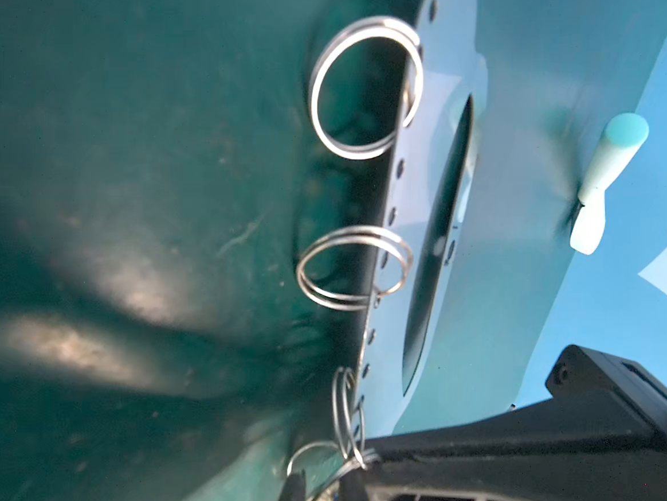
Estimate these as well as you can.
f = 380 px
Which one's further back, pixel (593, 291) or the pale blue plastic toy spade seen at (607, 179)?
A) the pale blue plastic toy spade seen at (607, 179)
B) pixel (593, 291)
B
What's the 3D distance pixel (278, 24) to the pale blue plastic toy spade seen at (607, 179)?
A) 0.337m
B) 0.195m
A
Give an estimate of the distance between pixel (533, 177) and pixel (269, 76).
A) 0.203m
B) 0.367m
A
